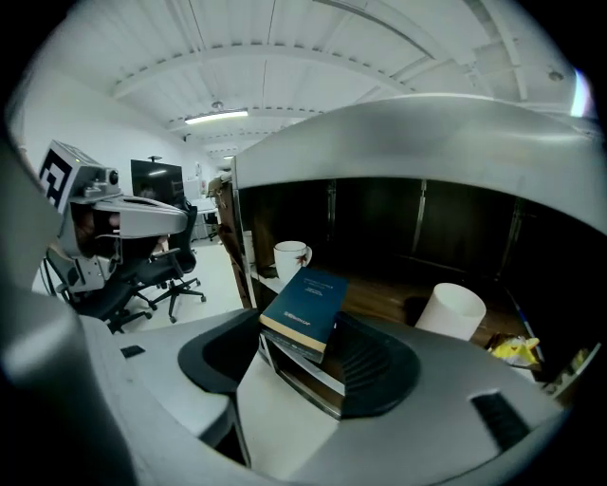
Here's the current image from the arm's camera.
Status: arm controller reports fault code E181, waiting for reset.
From this vantage point, how far off is the spot at pixel (345, 140)? Roughly is fine. Don't use digits. twelve centimetres
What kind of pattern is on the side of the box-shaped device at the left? A black and white square marker pattern.
Estimate depth: the white mug seen at (292, 258). Roughly is fine. Don't use digits. thirty centimetres
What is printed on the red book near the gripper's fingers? The book is dark blue, not red.
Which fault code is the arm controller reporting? The arm controller is reporting fault code E181.
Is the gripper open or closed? The gripper is open, with a gap between its two fingers.
